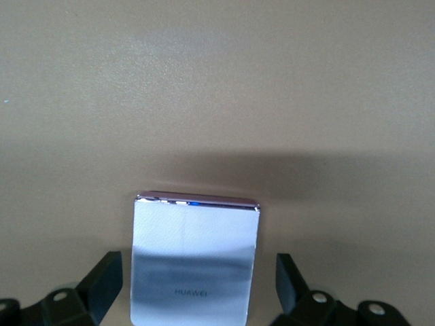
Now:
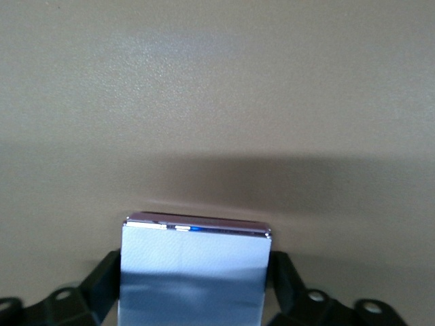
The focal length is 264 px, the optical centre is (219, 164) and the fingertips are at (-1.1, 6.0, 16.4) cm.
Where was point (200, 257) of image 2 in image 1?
[200, 228]
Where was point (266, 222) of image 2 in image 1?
[255, 199]
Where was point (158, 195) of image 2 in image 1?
[163, 177]
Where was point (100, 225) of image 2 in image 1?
[113, 204]
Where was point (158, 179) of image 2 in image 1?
[163, 163]
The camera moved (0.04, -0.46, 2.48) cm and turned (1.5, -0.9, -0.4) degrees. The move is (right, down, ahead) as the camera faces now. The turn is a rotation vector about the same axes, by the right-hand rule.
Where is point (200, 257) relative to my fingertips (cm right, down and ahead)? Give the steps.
Same point in image 1: (200, 228)
Lens distortion: small
Corrected for the turn = (200, 228) rotated by (-1.5, 0.9, 0.4) degrees = (204, 235)
Disparity in y = 235 - 257 = -22 px
Pixels from centre = 235 - 164 = 71 px
Depth = (focal length · move down - pixels from centre · move ahead) / disparity = (264 · (-0.46) - 71 · 2.48) / (-22) = (-121.44 - 176.08) / (-22) = -297.52 / (-22) = 13.5 cm
Right of the camera = (x - centre x) · depth / focal length = (200 - 219) · 13.5 / 264 = -1.0 cm
Down from the camera = (y - centre y) · depth / focal length = (257 - 164) · 13.5 / 264 = 4.8 cm
Offset = (right, down, depth) - fingertips = (-1.0, 4.8, 13.5) - (-1.1, 6.0, 16.4) = (0.1, -1.2, -2.9) cm
Between the fingers? maybe
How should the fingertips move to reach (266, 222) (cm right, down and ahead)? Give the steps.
Same point in image 1: (255, 199)
Lens distortion: small
Corrected for the turn = (255, 199) rotated by (-1.5, 0.9, 0.4) degrees = (259, 206)
Disparity in y = 206 - 222 = -16 px
Pixels from centre = 206 - 164 = 42 px
Depth = (focal length · move down - pixels from centre · move ahead) / disparity = (264 · (-0.46) - 42 · 2.48) / (-16) = (-121.44 - 104.16) / (-16) = -225.6 / (-16) = 14.1 cm
Right of the camera = (x - centre x) · depth / focal length = (266 - 219) · 14.1 / 264 = 2.5 cm
Down from the camera = (y - centre y) · depth / focal length = (222 - 164) · 14.1 / 264 = 3.1 cm
Offset = (right, down, depth) - fingertips = (2.5, 3.1, 14.1) - (-1.1, 6.0, 16.4) = (3.6, -2.9, -2.3) cm
Between the fingers? no
